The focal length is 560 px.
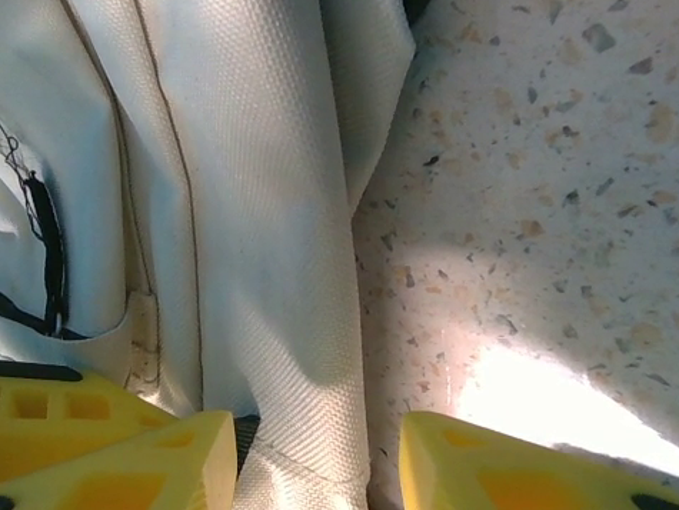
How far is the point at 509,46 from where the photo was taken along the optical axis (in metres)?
0.09

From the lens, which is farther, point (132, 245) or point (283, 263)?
point (132, 245)

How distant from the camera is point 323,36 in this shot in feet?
0.31

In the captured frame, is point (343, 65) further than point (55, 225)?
No

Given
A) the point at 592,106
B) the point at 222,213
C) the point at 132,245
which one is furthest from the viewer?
the point at 132,245

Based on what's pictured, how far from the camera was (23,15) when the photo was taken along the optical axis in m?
0.13

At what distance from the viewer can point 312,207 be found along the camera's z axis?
0.10 m

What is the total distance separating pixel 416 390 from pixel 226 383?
4.3 centimetres

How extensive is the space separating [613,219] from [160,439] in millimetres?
77

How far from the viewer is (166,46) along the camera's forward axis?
10.4cm

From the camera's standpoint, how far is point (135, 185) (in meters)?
0.13

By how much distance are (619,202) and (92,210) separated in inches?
4.55

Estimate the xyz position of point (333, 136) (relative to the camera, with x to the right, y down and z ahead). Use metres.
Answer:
(-0.001, -0.020, 0.095)

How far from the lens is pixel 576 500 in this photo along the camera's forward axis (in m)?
0.07

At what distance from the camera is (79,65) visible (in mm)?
130

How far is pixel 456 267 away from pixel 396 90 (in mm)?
36

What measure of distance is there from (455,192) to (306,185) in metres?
0.03

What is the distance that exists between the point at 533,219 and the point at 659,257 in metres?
0.02

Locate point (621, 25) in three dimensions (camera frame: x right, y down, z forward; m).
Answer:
(0.042, -0.034, 0.083)

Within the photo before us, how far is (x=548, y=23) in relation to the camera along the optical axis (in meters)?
0.09

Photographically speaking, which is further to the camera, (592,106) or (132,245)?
(132,245)

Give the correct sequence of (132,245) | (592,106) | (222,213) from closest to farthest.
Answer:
(592,106), (222,213), (132,245)

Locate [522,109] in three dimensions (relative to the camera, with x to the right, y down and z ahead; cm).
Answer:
(3.1, -2.5, 9.5)
